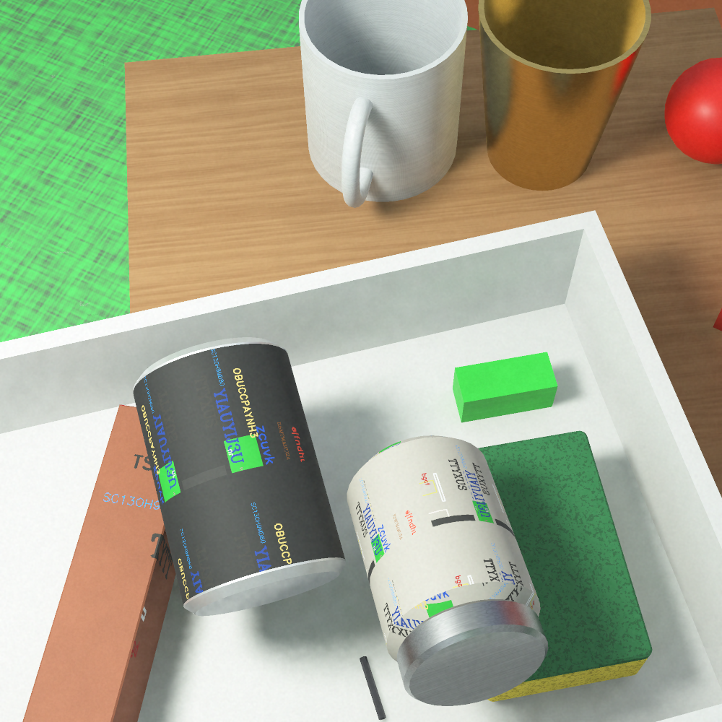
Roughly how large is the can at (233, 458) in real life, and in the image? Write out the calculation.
True span ≈ 12.2 cm
Opposite edges: (204, 343), (269, 602)
Span in the image = √((269 − 204)² + (602 − 343)²) = 267 px
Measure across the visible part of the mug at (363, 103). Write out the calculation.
True span ≈ 8.8 cm
Opposite edges: (305, 103), (460, 103)
Span in the image = 460 − 305 = 155 px
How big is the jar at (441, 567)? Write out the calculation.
True span ≈ 11.5 cm
Opposite edges: (395, 443), (490, 698)
Span in the image = √((490 − 395)² + (698 − 443)²) = 272 px
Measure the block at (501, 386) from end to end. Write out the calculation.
True span ≈ 5.3 cm
Opposite edges: (454, 395), (554, 378)
Span in the image = √((554 − 454)² + (395 − 378)²) = 101 px
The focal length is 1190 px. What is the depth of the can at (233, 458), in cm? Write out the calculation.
Depth = focal length × true span / span in the image = 1190 × 12.2 / 267 = 54.4 cm
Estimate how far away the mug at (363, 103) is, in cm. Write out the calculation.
Depth = focal length × true span / span in the image = 1190 × 8.8 / 155 = 67.6 cm
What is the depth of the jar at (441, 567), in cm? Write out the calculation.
Depth = focal length × true span / span in the image = 1190 × 11.5 / 272 = 50.3 cm
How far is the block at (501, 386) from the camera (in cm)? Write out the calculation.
Depth = focal length × true span / span in the image = 1190 × 5.3 / 101 = 62.4 cm
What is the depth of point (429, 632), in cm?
47.0
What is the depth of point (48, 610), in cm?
59.0
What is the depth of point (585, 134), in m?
0.668
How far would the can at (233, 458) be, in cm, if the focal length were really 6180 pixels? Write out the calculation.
Depth = focal length × true span / span in the image = 6180 × 12.2 / 267 = 282.4 cm
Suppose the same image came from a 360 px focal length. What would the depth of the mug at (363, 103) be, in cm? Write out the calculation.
Depth = focal length × true span / span in the image = 360 × 8.8 / 155 = 20.4 cm
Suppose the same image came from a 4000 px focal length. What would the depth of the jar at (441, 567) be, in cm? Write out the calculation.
Depth = focal length × true span / span in the image = 4000 × 11.5 / 272 = 169.1 cm
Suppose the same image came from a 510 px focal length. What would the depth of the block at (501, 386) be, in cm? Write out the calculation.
Depth = focal length × true span / span in the image = 510 × 5.3 / 101 = 26.8 cm
